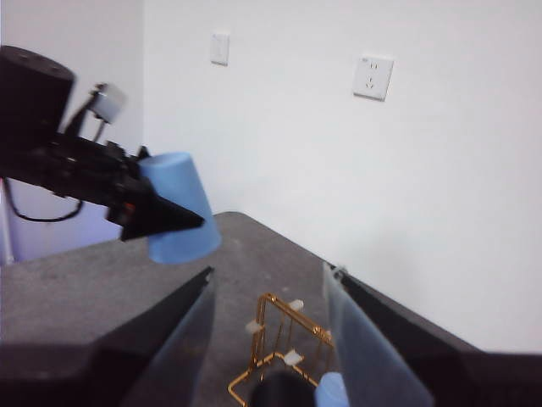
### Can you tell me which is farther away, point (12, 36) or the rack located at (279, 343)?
point (12, 36)

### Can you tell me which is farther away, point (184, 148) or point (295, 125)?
point (184, 148)

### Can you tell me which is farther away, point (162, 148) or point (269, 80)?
point (162, 148)

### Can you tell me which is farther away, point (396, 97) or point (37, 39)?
point (37, 39)

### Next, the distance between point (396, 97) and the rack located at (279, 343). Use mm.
564

